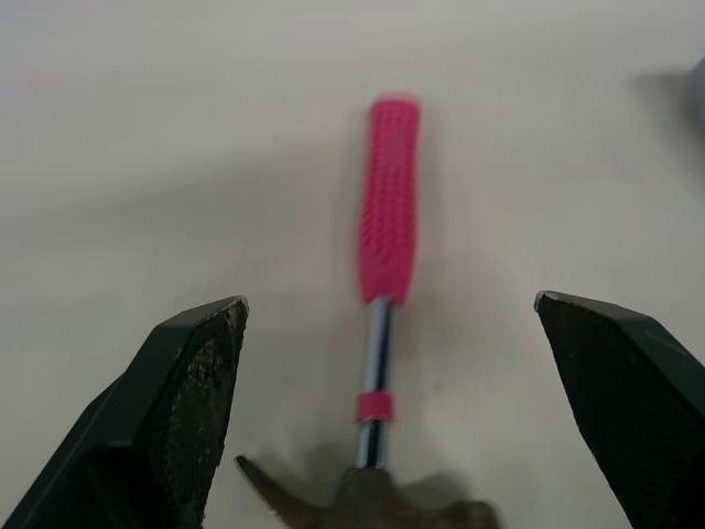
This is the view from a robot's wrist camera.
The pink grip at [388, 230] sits 168 millimeters from the camera.
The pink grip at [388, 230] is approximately 21 millimeters in width.
